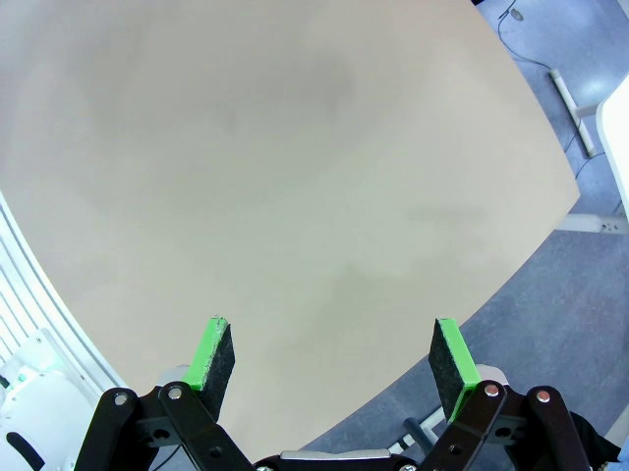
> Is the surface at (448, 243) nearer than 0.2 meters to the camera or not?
no
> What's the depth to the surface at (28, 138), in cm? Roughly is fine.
Approximately 28 centimeters.
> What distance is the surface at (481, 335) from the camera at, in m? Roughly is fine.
1.41 meters or so.
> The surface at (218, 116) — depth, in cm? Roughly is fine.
It's roughly 32 centimeters from the lens.
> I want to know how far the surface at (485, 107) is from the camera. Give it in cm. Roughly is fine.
It's about 37 centimeters away.
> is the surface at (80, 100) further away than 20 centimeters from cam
yes
